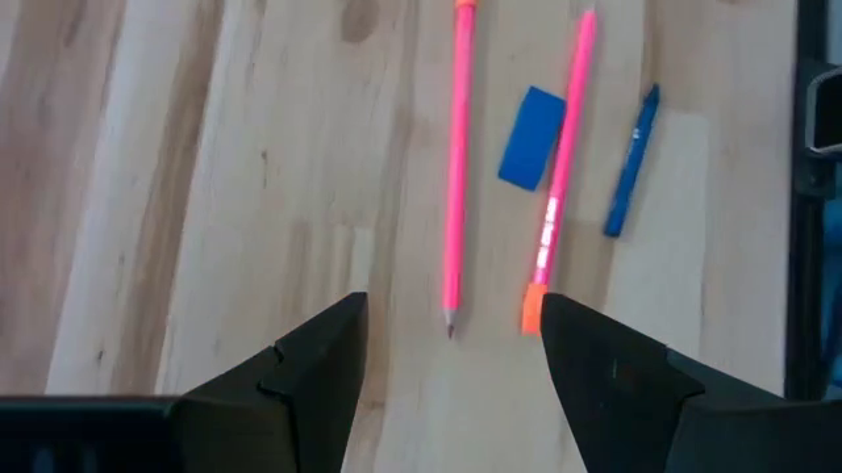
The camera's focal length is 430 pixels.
Answer left or right: which side of the hand is the blue crayon on in the photo?

right

Say the gripper slides left. Does it end up farther from the blue eraser? Reply YES or NO.

YES

